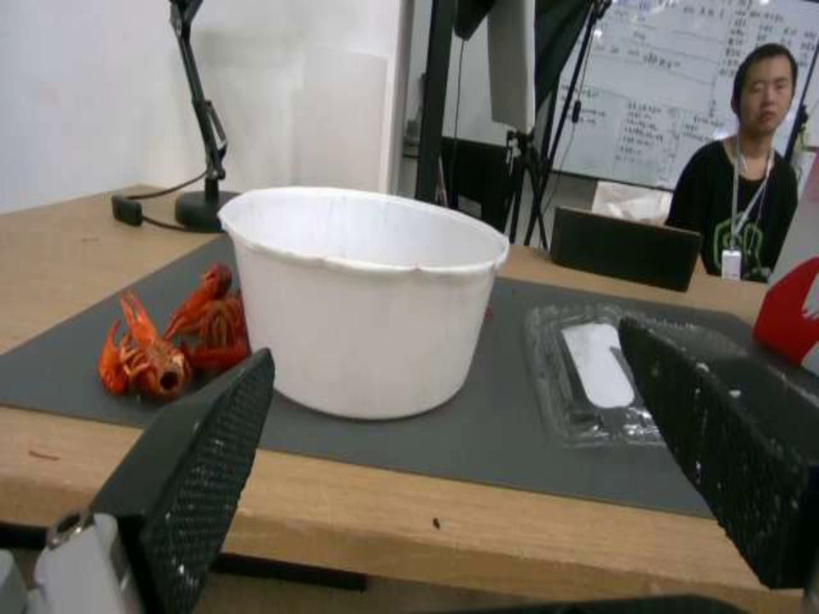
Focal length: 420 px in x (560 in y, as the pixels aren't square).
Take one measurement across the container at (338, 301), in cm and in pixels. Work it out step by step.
Actual span ~ 17.2 cm
Edge pixels: (240, 285), (481, 325)
Span in pixels = sqrt((481 - 240)**2 + (325 - 285)**2) = 244 px
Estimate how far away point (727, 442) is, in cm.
8.0
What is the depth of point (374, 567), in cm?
21.8
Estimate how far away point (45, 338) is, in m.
0.321
